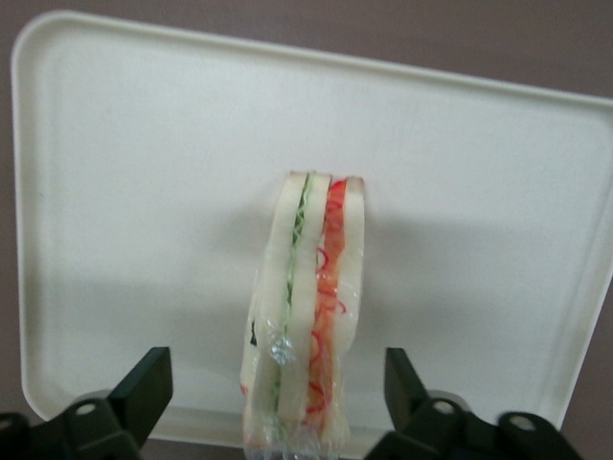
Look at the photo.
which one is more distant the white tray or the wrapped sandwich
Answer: white tray
